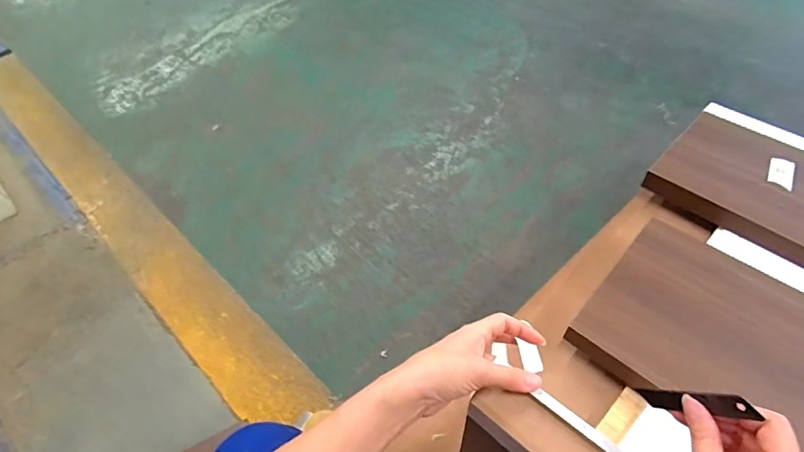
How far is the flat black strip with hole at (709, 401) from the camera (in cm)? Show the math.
Opposite edges: (633, 389), (764, 420)
Physical size: about 10.4 cm
Apparent size = sqrt((764 - 633)^2 + (420 - 389)^2) = 135 px
Focal length: about 440 px
Distance = focal length * physical size / apparent size = 440 * 10.4 / 135 = 33.9 cm
